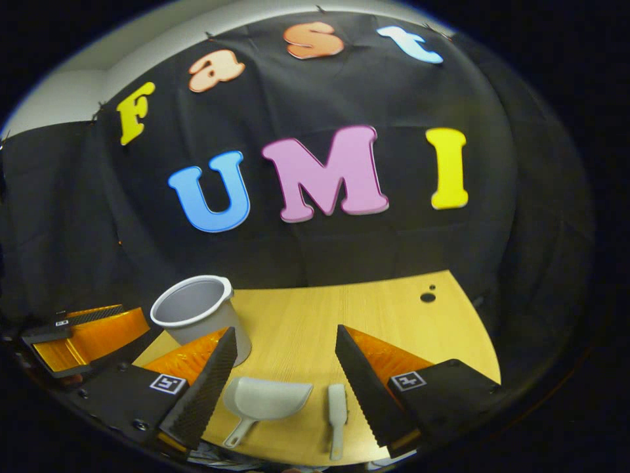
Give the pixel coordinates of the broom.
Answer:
[337, 410]

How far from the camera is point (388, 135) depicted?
0.51 metres

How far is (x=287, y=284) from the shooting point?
0.72 meters

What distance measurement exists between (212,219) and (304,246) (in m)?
0.33

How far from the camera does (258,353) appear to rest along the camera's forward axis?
0.48 metres

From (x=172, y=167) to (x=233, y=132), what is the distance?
278 millimetres

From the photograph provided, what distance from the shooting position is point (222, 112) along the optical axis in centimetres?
51.5

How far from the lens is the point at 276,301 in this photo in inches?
28.26

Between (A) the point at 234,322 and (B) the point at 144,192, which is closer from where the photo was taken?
(A) the point at 234,322

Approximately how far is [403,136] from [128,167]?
41.57 inches

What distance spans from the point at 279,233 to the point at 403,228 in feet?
1.28

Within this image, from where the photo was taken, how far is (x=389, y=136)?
1.668 ft

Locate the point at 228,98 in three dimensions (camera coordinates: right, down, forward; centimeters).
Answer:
(-25.2, -51.4, 49.5)

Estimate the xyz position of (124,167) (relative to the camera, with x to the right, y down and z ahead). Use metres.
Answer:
(-0.817, -0.366, 0.585)

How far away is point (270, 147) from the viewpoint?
0.54 m

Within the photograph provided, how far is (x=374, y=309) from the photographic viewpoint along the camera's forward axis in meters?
0.63

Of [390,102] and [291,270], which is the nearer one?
[390,102]
